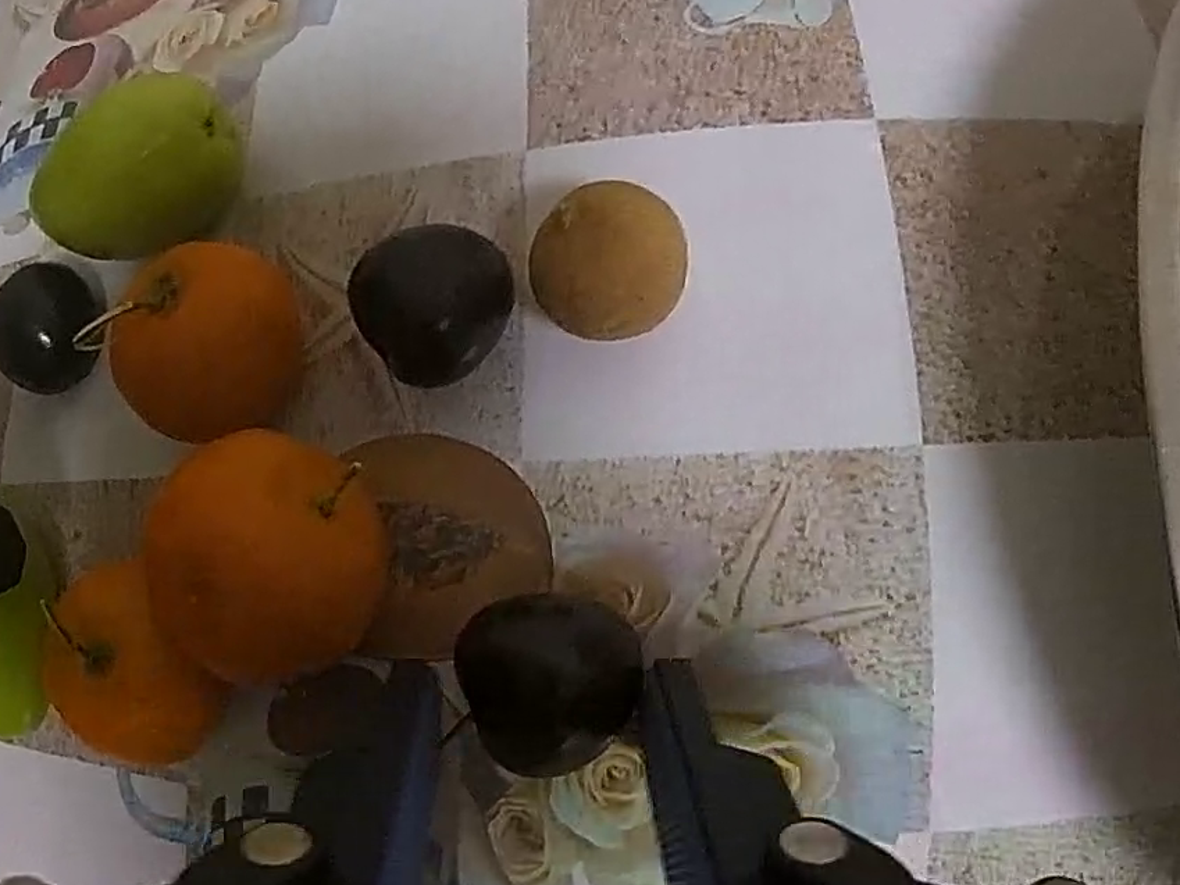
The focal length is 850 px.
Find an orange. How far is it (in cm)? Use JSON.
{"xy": [260, 542], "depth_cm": 11.7}
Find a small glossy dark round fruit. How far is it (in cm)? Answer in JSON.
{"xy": [431, 291], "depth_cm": 13.0}
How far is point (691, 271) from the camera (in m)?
0.14
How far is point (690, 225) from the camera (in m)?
0.14
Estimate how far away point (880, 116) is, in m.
0.14
